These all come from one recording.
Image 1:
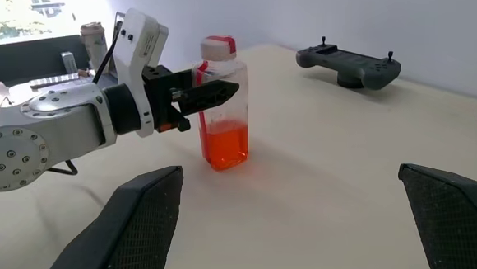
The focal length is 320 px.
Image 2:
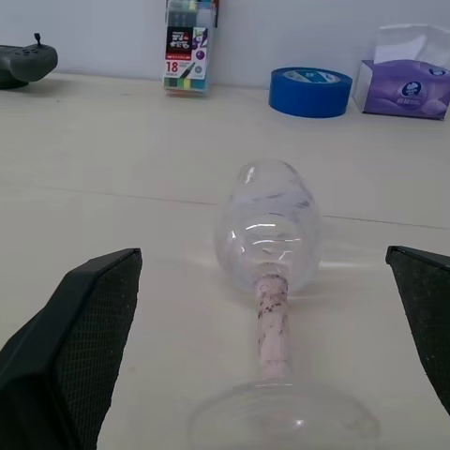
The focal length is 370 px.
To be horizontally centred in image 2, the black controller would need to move right.
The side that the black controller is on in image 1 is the right.
